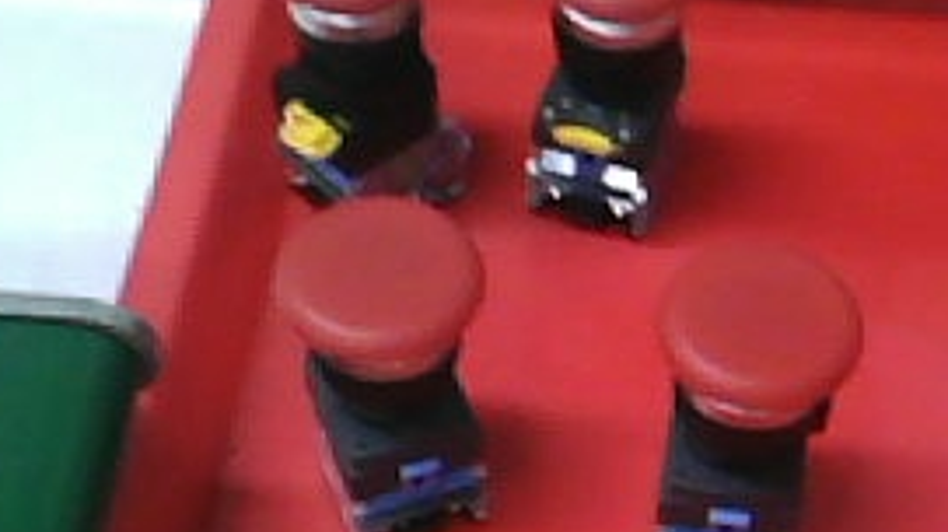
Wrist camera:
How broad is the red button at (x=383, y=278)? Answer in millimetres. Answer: ~36mm
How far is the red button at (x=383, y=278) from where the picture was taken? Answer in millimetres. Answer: ~313mm
